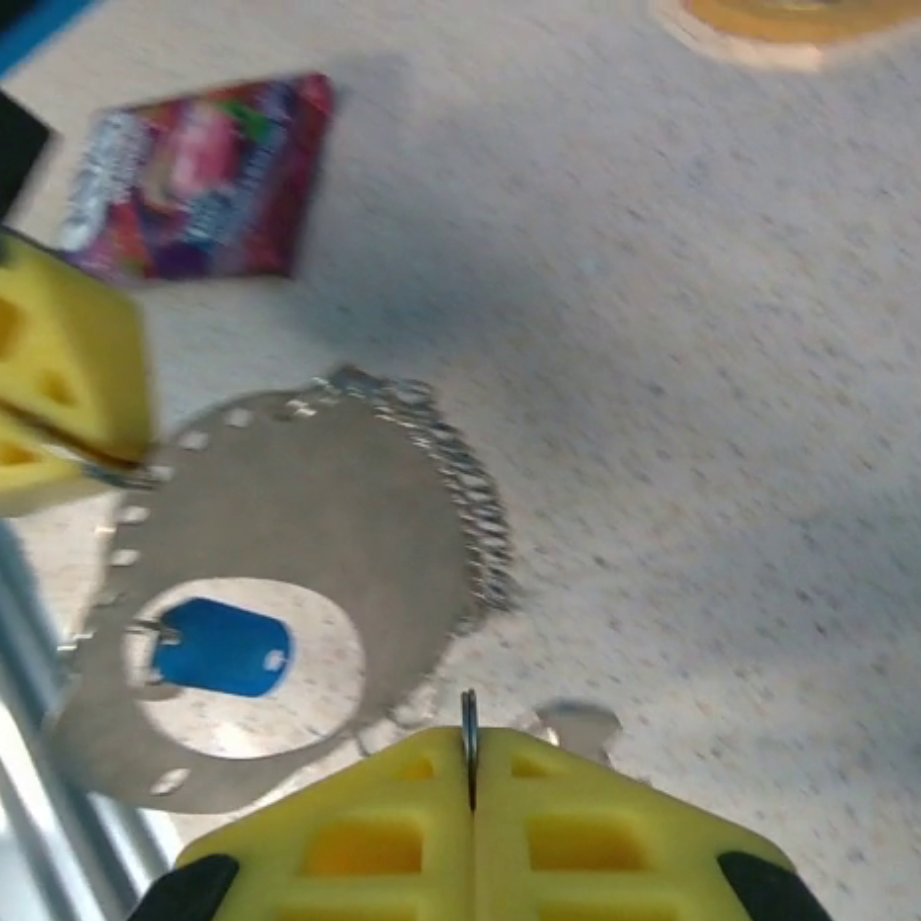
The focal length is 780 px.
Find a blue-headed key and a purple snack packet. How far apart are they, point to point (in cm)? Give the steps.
Blue-headed key: at (224, 651), depth ≈ 19.5 cm
Purple snack packet: at (204, 174), depth ≈ 39.5 cm
Gap in the image plane ≈ 21.3 cm
Depth gap = 39.5 - 19.5 = 20.0 cm
Distance = sqrt(gap in the image plane^2 + depth gap^2) = sqrt(21.3^2 + 20.0^2) = 29.2 cm
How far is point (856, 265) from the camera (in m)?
0.31
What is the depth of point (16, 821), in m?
0.31
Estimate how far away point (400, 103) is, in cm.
42.1
